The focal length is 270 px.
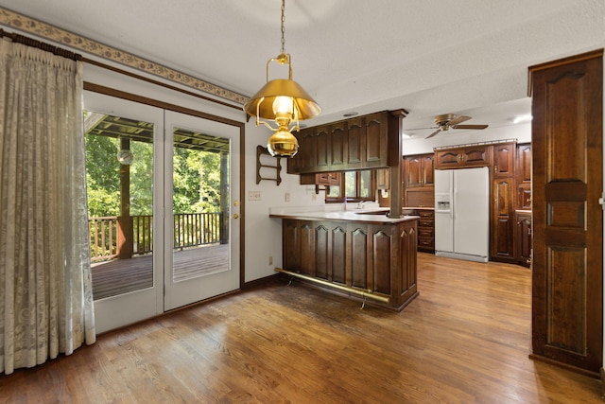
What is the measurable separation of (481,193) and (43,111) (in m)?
6.03

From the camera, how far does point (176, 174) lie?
295 cm

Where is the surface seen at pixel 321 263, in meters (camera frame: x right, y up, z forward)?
(0.26, -0.82, 3.64)

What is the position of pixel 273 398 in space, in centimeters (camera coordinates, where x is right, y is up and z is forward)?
(-18, -120, 167)

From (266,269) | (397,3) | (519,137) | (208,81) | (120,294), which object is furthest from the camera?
(519,137)

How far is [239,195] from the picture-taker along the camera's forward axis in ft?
11.6

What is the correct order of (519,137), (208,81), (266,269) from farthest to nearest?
(519,137) → (266,269) → (208,81)

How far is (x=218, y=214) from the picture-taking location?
3359 mm

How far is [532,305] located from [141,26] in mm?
3726

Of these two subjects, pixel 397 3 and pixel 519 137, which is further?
pixel 519 137

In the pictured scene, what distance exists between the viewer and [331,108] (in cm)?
329

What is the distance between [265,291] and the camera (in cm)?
354

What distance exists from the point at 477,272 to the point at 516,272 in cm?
63

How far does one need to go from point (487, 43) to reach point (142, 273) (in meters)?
3.73

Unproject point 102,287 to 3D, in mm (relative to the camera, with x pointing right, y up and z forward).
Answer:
(-1801, -766, 2451)

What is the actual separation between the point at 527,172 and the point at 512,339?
12.2ft

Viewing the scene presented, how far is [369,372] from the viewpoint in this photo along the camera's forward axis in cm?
191

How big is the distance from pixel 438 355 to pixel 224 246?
98.3 inches

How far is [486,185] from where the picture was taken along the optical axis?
495 centimetres

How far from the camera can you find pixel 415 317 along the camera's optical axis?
278cm

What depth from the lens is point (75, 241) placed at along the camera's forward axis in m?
2.14

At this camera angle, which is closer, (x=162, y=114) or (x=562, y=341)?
(x=562, y=341)
